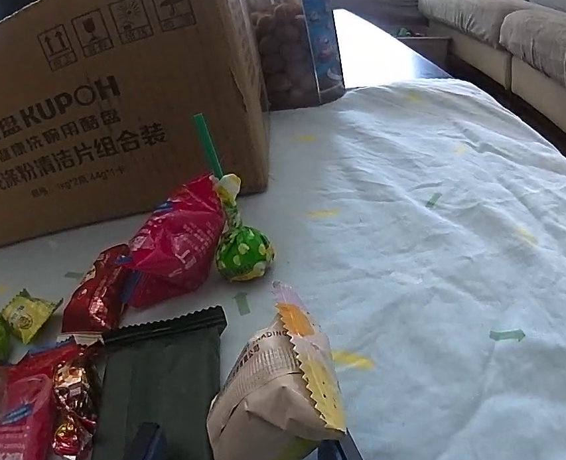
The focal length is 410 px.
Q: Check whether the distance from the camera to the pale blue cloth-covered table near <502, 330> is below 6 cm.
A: Nope
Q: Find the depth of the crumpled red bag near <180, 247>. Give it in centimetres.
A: 16.5
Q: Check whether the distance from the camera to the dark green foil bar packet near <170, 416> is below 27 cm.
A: Yep
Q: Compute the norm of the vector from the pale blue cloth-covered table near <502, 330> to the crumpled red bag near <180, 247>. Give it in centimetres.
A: 13.4
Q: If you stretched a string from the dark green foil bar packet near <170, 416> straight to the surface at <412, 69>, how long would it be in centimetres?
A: 44.7
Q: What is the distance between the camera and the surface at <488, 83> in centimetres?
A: 136.2
